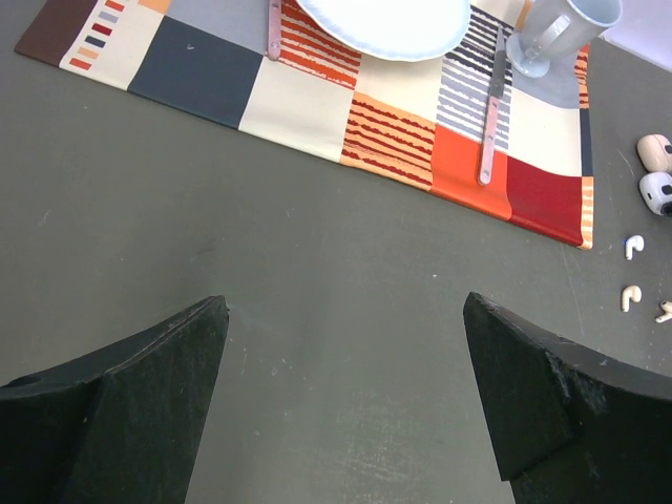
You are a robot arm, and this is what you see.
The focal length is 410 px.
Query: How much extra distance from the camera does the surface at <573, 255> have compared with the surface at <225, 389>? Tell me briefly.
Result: About 14.6 centimetres further away.
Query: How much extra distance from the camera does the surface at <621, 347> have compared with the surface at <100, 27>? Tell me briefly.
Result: About 8.3 centimetres further away.
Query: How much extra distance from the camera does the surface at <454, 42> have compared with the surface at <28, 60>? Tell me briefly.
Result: About 9.9 centimetres further away.
